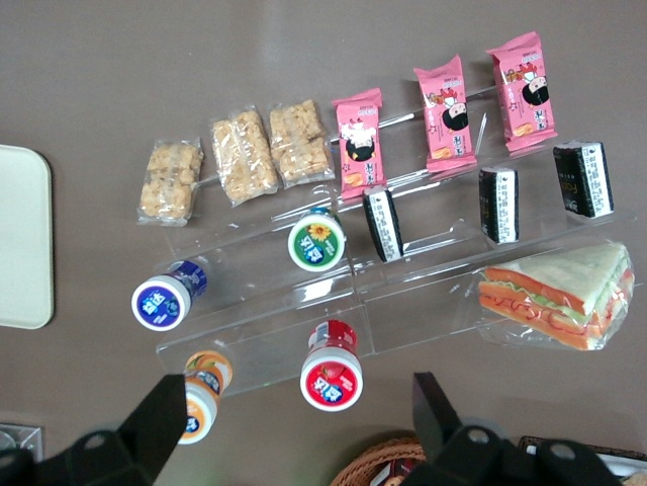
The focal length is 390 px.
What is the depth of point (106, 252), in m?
0.560
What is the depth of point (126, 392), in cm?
60.7
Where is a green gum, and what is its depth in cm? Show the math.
Location: (316, 243)
Opposite edges: (296, 263), (338, 222)
Apparent size = sqrt((338 - 296)^2 + (263 - 222)^2) = 59 px
Actual size: about 5.7 cm
Distance = focal length * actual size / apparent size = 390 * 5.7 / 59 = 37.7 cm
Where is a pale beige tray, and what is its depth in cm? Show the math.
Location: (19, 243)
Opposite edges: (27, 149), (27, 329)
Apparent size = 329 - 149 = 180 px
Actual size: about 26.6 cm
Distance = focal length * actual size / apparent size = 390 * 26.6 / 180 = 57.6 cm
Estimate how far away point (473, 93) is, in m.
0.489
